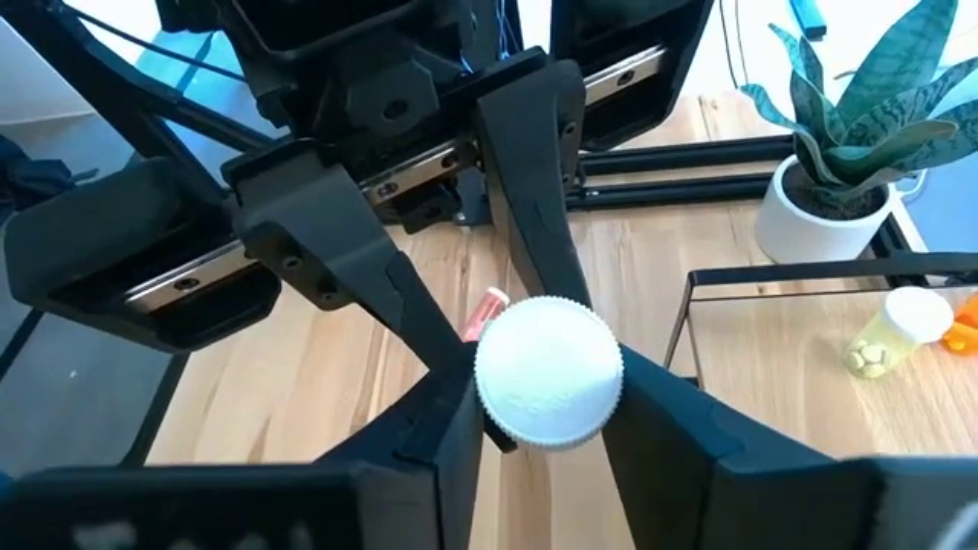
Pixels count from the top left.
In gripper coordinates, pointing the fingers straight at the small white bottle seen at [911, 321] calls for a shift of 7 inches to the right and 2 inches down.
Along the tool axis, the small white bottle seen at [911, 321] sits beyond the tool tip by 5 inches.
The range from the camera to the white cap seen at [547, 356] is 4 inches.
